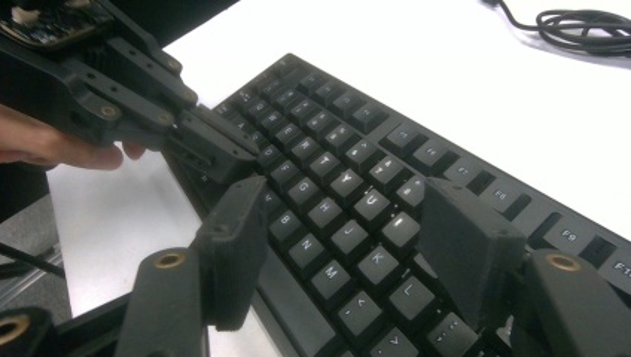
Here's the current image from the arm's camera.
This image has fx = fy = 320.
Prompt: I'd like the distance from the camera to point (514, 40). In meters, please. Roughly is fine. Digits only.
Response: 0.23

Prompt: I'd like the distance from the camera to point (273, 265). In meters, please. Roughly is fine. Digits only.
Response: 0.15

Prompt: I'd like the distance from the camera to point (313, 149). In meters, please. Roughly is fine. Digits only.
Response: 0.19

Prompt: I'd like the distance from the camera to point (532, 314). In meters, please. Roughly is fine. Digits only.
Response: 0.06

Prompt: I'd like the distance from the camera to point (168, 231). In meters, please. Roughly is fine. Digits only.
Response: 0.21

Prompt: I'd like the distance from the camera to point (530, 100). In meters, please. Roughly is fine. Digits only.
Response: 0.19

